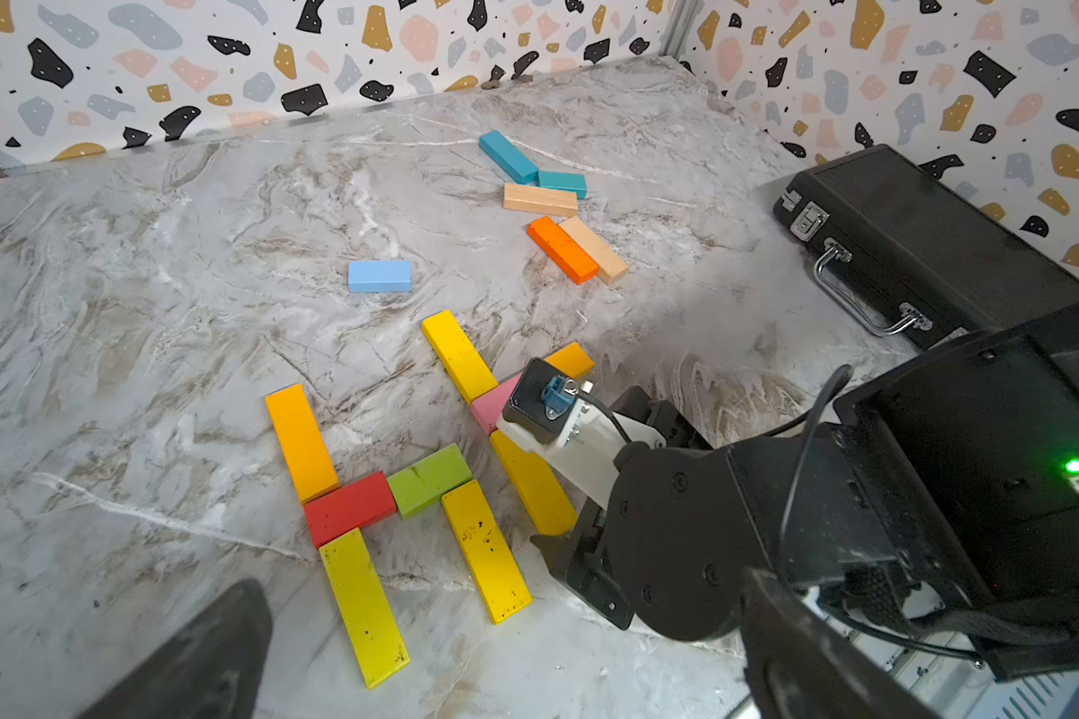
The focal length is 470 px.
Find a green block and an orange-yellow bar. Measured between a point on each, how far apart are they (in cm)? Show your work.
Green block: at (428, 479), depth ~ 36.3 cm
Orange-yellow bar: at (300, 441), depth ~ 36.7 cm
Offset in the image plane ~ 10.3 cm
Depth offset = 36.7 - 36.3 = 0.4 cm
Total distance = sqrt(offset in the image plane**2 + depth offset**2) = sqrt(10.3**2 + 0.4**2) = 10.3 cm
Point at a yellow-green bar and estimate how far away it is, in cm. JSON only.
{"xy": [364, 605], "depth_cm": 31.3}
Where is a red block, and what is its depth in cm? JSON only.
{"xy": [349, 510], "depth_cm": 34.3}
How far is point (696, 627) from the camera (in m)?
0.148
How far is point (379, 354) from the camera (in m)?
0.434
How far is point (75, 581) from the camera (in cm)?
31.1
